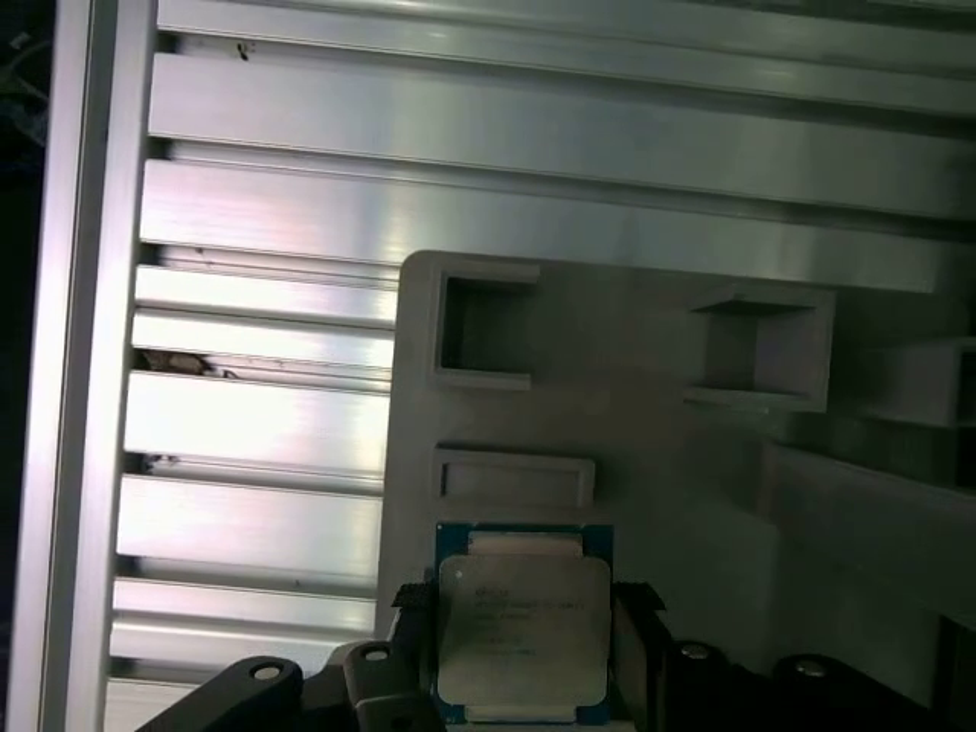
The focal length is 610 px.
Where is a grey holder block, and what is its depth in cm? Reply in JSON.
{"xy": [770, 331], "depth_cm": 21.3}
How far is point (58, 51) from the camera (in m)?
0.221
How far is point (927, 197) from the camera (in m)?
0.231
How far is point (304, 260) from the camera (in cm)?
22.7
